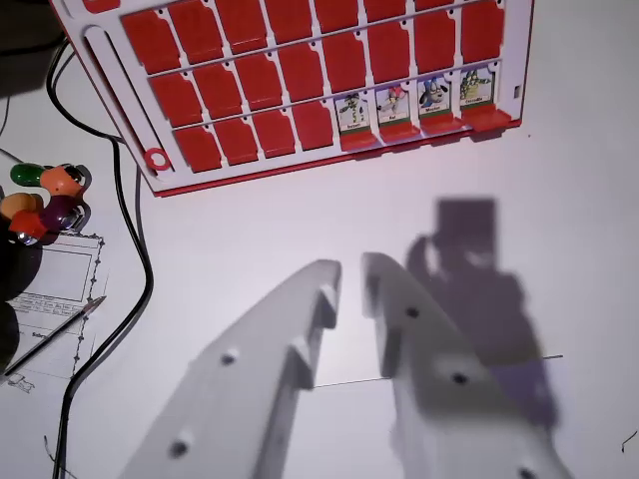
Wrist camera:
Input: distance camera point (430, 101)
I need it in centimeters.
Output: I'd say 26.6 cm.
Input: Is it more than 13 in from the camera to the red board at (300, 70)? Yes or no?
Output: no
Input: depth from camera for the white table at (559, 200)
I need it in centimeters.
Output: About 26.9 cm.
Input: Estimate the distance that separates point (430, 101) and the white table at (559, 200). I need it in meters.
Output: Approximately 0.126 m.
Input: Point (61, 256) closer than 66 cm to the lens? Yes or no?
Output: yes
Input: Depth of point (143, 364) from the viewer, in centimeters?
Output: I'd estimate 28.3 cm.
